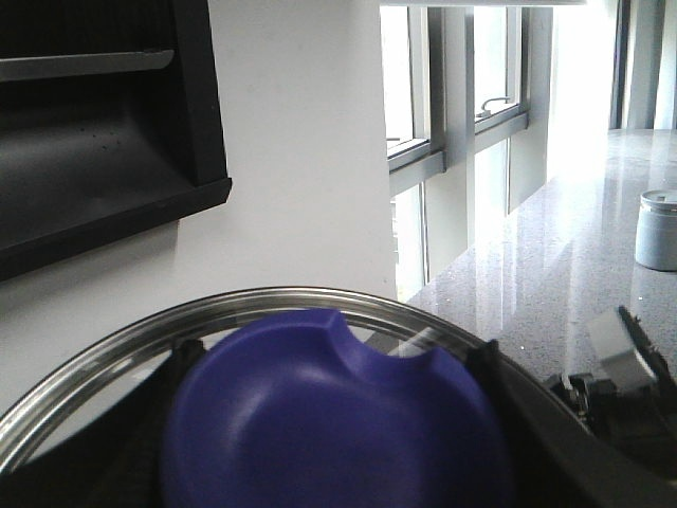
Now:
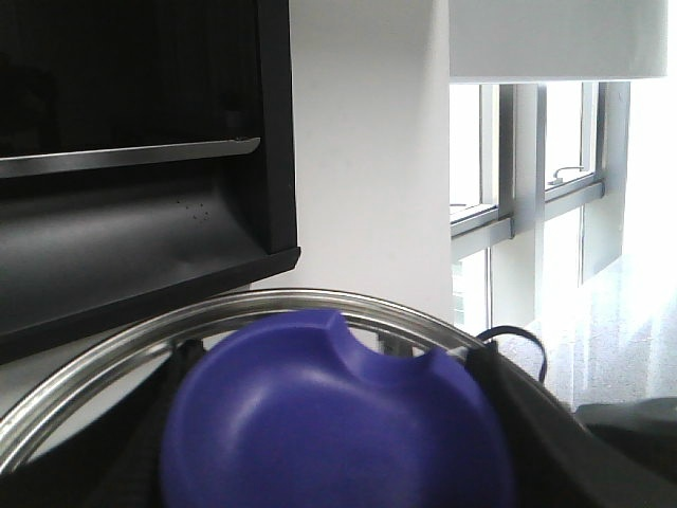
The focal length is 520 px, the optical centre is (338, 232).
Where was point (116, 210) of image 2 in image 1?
[5, 138]
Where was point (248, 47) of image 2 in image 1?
out of view
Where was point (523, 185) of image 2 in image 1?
[453, 118]
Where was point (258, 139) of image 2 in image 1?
[171, 51]
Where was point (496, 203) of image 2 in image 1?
[428, 137]
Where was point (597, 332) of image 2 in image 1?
[527, 255]
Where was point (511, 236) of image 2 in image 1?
[443, 170]
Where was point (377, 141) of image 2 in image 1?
[307, 63]
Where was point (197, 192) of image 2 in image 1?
[104, 117]
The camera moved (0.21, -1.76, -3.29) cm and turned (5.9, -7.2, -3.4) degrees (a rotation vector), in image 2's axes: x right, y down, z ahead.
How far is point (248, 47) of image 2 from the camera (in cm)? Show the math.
In image 1: out of view, so can't triangulate
Estimated depth ≈ 41.9 cm
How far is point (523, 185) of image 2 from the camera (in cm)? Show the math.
In image 1: (453, 118)
Lens distortion: small
Without the rotation = (453, 118) rotated by (-5.9, 7.2, 3.4) degrees = (527, 179)
Disparity in y = 179 − 185 = -6 px, too small to triangulate
Estimated depth ≈ 167.8 cm
